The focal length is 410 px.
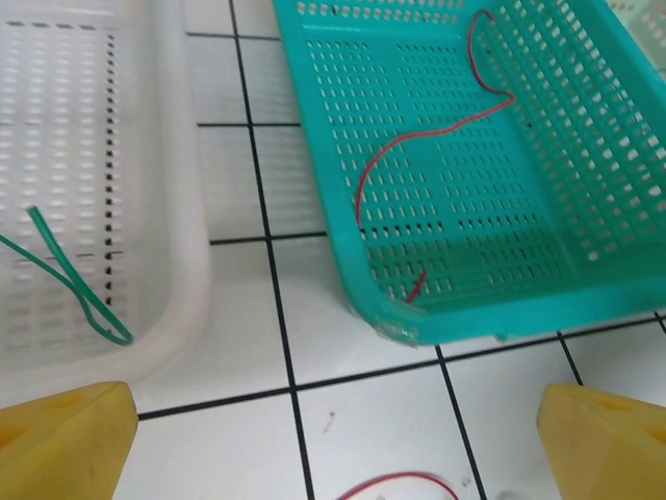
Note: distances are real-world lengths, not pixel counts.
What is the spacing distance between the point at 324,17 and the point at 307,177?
0.564ft

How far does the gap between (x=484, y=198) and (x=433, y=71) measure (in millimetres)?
144

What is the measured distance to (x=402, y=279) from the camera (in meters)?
0.29

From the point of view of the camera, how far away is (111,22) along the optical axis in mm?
321

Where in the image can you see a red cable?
[427, 134]

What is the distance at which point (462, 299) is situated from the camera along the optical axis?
289mm

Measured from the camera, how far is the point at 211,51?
34.2 cm

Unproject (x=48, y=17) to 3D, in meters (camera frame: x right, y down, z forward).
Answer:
(-0.216, -0.179, 0.311)

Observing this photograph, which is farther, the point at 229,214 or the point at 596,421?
the point at 229,214

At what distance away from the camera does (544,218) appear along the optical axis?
1.118ft

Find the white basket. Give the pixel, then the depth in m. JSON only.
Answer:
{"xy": [177, 260], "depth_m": 0.152}

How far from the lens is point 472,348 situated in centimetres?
27.9

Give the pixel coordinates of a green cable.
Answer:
[73,281]

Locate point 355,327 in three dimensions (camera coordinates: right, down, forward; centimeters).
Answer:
(1.6, 4.8, 26.6)

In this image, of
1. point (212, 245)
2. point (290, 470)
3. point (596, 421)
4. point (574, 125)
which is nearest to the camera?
point (596, 421)

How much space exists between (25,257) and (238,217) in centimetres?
12.5

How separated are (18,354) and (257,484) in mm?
144

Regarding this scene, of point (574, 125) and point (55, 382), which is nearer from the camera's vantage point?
point (55, 382)

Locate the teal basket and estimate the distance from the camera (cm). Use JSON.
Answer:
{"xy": [489, 318], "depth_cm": 16.9}

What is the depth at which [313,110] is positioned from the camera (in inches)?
7.79

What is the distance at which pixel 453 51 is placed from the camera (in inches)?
16.18
